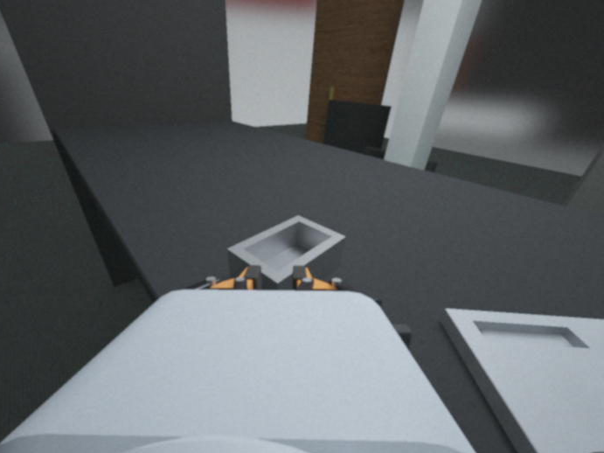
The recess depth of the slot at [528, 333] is 8 mm.
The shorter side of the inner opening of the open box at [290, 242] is 39 mm.
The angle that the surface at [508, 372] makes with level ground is 0 degrees.
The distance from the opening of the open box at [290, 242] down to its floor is 27 mm.
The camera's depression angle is 29 degrees.
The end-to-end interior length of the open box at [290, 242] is 71 mm.
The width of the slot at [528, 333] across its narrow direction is 17 mm.
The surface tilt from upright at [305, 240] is 0 degrees.
